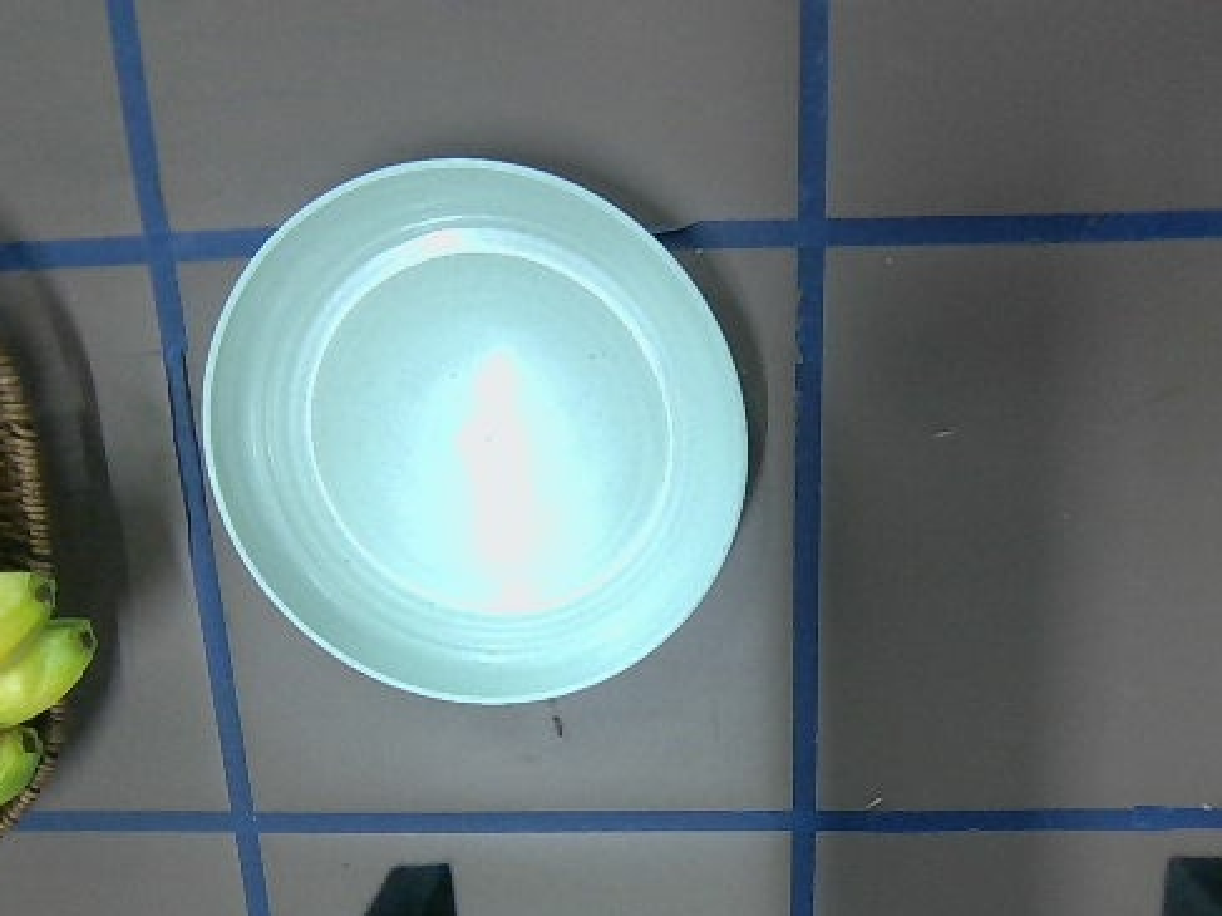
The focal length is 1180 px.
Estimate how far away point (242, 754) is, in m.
0.490
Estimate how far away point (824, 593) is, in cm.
46.2
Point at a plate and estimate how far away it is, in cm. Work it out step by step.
Pixel: (478, 425)
Opposite edges: (475, 161), (475, 701)
Size in pixels = 701 - 161 = 540 px
Actual size ~ 19.4 cm
Depth = focal length * actual size / size in pixels = 1180 * 19.4 / 540 = 42.4 cm
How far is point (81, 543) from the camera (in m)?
0.463
